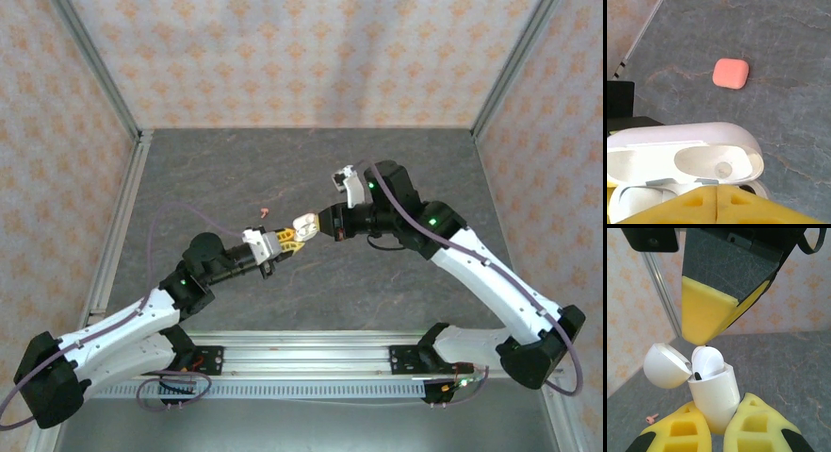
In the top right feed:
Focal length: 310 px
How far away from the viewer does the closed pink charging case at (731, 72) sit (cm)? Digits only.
46.2
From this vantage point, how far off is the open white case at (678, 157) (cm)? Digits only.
10.5
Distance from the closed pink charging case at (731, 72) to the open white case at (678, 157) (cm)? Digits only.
36.6
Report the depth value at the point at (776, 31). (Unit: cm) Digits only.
45.1
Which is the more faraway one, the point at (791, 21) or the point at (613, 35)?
point at (613, 35)
